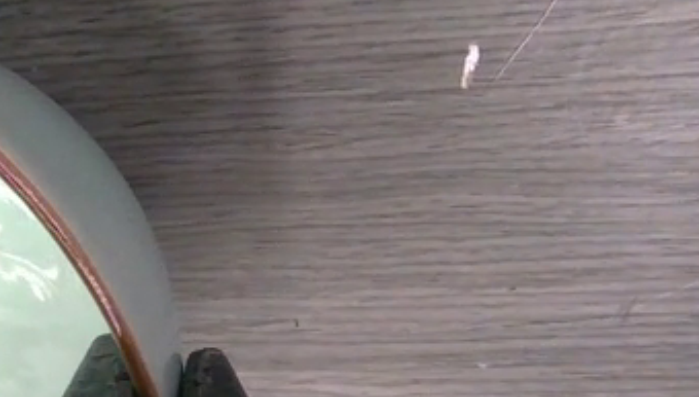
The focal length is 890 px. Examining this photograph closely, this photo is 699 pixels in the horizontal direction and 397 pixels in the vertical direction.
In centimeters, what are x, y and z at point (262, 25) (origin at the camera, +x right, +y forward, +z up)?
(-1.7, 17.5, 3.3)

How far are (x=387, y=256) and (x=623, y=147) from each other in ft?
0.16

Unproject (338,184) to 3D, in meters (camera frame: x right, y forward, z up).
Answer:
(-0.003, 0.185, 0.003)

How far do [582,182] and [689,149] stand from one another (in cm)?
1.9

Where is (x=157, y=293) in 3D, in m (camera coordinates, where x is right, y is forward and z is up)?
(-0.028, 0.125, -0.014)

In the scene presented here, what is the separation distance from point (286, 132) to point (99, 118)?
3.9cm

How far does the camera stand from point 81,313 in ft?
0.54

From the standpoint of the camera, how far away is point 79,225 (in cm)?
10.9

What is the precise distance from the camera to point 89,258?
0.11 m

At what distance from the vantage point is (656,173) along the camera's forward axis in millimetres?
183

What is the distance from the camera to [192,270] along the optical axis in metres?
0.19

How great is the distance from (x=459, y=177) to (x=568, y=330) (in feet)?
0.13

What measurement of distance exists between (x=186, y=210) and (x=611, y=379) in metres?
0.10

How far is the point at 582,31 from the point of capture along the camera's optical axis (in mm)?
174

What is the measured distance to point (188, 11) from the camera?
174 millimetres

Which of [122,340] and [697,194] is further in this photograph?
[697,194]

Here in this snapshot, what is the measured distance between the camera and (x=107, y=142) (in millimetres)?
183

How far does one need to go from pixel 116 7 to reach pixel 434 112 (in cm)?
6.6

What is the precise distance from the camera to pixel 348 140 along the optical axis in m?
0.18

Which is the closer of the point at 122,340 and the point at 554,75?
the point at 122,340
